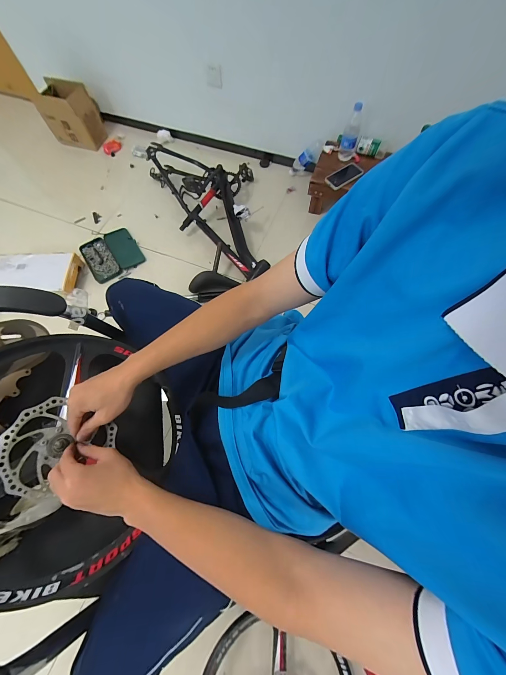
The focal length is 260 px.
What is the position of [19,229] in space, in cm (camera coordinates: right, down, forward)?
(-113.6, -52.5, 126.4)

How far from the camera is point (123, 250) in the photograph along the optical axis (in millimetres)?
1243

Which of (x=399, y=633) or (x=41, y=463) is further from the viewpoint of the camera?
(x=41, y=463)

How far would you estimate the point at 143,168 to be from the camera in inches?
56.42

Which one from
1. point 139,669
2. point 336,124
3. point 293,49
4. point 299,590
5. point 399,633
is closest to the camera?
point 399,633

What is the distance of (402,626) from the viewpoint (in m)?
0.19

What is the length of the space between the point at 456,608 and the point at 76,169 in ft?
6.46

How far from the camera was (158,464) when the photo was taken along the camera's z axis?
517 mm

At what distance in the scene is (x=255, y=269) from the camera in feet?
3.82

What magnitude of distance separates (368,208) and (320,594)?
34.0 centimetres

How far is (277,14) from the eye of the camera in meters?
0.55

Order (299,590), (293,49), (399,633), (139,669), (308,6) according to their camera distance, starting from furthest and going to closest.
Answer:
1. (293,49)
2. (308,6)
3. (139,669)
4. (299,590)
5. (399,633)

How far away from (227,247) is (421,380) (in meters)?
1.10

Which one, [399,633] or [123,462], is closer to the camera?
[399,633]

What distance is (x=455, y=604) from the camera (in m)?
0.17

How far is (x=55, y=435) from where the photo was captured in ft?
1.36

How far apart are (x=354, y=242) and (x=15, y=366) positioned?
616 mm

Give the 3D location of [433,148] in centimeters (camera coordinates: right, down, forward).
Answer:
(13.2, -13.8, 19.0)

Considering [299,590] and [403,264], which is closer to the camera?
[403,264]

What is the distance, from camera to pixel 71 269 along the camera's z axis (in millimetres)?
1136

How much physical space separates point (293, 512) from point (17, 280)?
1.42 meters

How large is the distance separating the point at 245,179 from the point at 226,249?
51.0cm

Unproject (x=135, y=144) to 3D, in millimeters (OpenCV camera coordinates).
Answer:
(-667, -1102, 1480)
